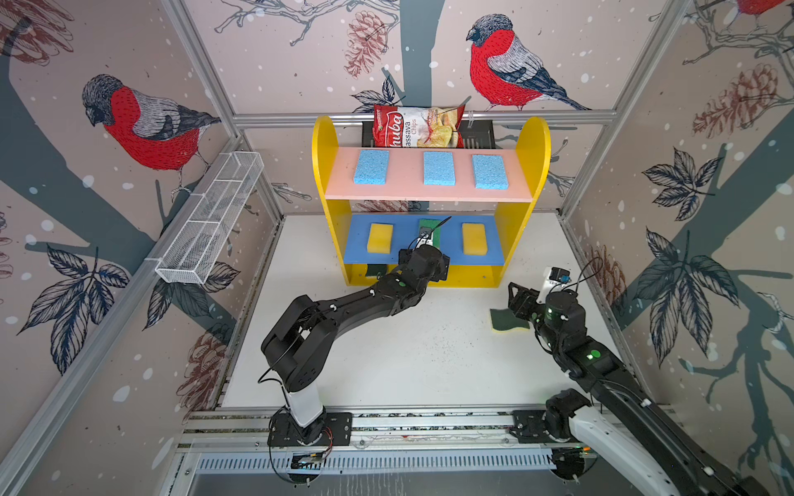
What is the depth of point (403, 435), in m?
0.741
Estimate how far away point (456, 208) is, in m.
1.263
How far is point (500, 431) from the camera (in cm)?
75.3
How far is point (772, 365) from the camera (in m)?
0.550
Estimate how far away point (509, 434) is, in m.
0.730
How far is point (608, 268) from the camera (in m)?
1.009
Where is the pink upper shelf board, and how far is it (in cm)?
(404, 181), 74.0 cm
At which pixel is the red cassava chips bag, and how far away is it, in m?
(439, 127), 0.877 m
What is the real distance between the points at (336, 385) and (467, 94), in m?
0.929
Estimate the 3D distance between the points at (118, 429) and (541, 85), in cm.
132.0
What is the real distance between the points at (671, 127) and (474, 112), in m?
0.506
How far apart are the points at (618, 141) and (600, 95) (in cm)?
17.3
